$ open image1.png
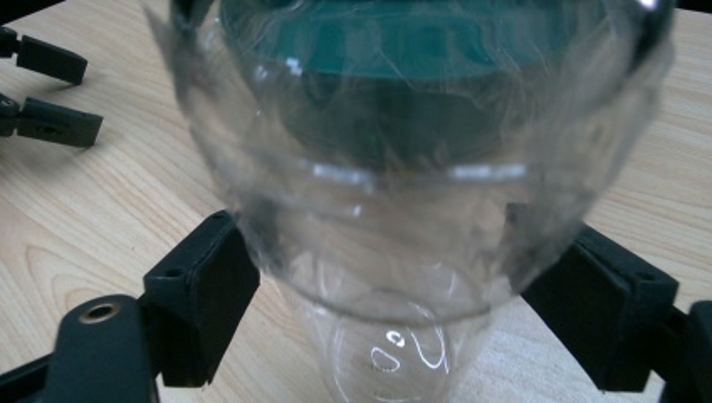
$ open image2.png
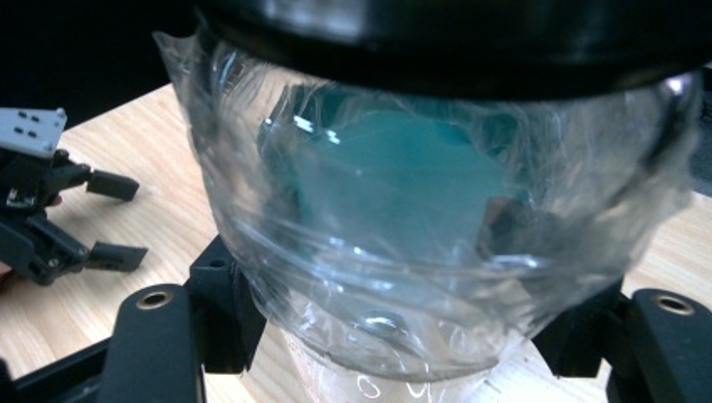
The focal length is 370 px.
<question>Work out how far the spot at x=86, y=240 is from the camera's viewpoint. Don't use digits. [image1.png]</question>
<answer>Twenty centimetres.</answer>
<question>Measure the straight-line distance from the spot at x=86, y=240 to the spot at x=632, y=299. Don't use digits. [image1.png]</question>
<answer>Twenty-four centimetres.</answer>
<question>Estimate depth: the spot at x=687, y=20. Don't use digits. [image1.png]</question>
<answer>Thirty-one centimetres.</answer>
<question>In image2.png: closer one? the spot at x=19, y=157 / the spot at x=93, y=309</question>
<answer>The spot at x=19, y=157.</answer>
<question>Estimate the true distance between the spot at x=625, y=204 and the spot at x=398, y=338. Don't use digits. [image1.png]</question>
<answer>Fifteen centimetres.</answer>
